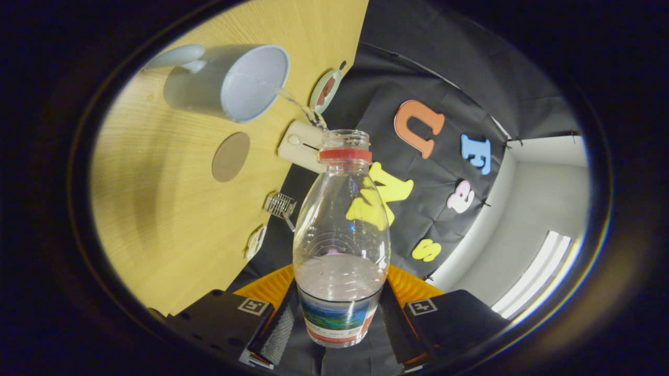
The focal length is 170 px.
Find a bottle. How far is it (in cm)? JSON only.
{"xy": [342, 235], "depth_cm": 8.7}
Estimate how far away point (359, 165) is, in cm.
9.7
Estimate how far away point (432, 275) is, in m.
1.296
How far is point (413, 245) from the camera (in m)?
1.058
